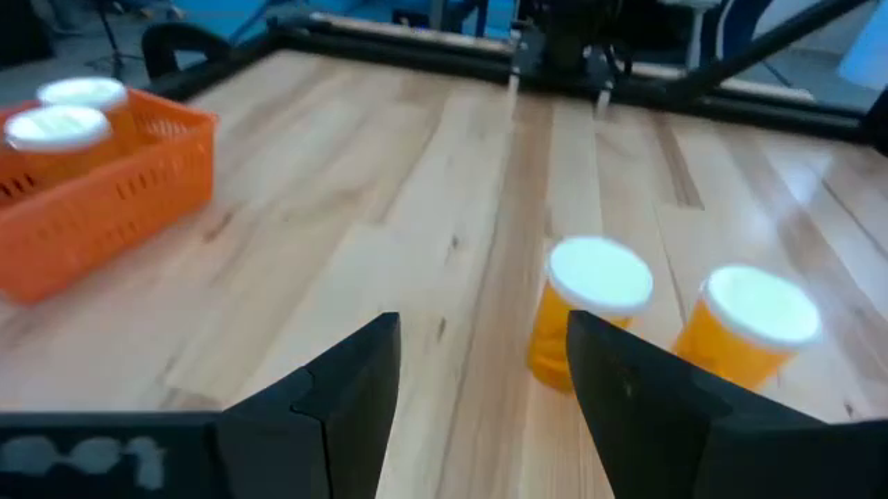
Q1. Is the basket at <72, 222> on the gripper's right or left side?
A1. left

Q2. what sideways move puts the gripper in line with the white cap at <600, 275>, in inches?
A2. 2.1 in to the right

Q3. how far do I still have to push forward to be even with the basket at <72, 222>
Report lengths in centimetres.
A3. approximately 12.3 cm

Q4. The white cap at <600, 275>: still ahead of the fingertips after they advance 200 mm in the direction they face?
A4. no

